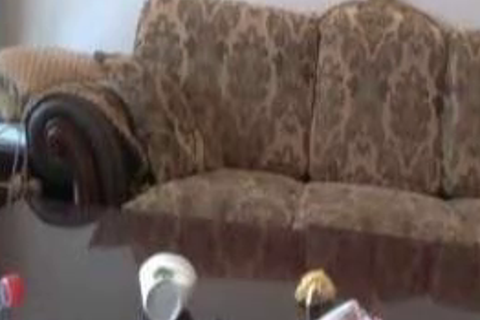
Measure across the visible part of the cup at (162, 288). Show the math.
Physical span ≈ 7.2 cm
Opposite edges: (139, 279), (187, 299)
Span in the image = √((187 − 139)² + (299 − 279)²) = 52 px
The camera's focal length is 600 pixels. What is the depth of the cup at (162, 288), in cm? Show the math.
Distance from the camera = focal length × physical span / span in the image = 600 × 7.2 / 52 = 83.1 cm
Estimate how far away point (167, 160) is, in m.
2.03
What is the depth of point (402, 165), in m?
2.43
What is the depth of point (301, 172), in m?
2.44
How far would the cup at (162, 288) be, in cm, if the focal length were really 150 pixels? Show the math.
Distance from the camera = focal length × physical span / span in the image = 150 × 7.2 / 52 = 20.8 cm
